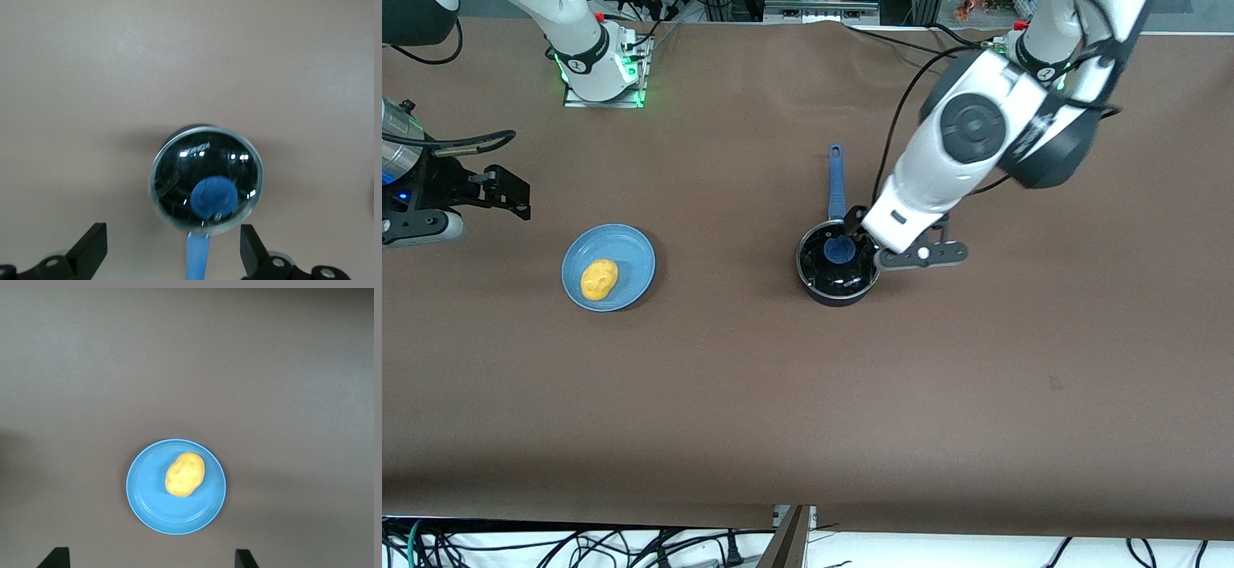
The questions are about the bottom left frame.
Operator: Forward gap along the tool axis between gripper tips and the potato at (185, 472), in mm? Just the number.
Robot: 360
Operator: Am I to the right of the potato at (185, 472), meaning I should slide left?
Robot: no
